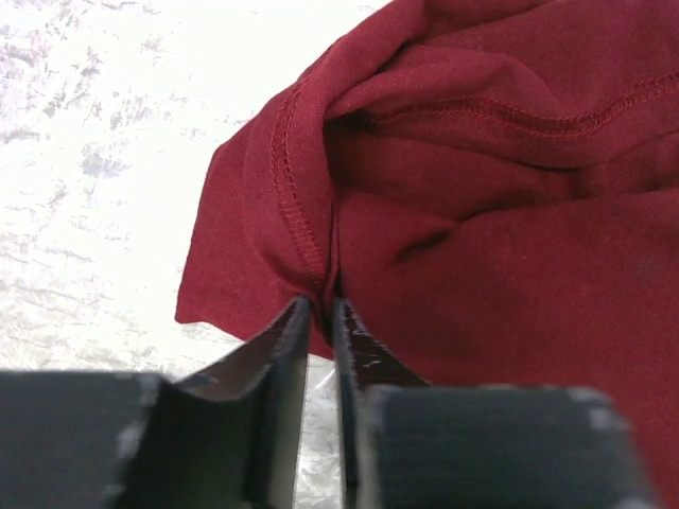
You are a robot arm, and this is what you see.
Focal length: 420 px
Depth reading at point (383, 437) in cm? Leave out the unit. 3.1
Depth check: which is nearer the camera, point (273, 419) or point (489, 379)? point (273, 419)
I want to know how far point (642, 30) is from the camera. Answer in cm. Leave out the unit. 13.2
distance from camera to point (482, 281) in cm? Leave out the unit. 13.6
closest to cam between point (129, 170) and point (358, 35)? point (358, 35)
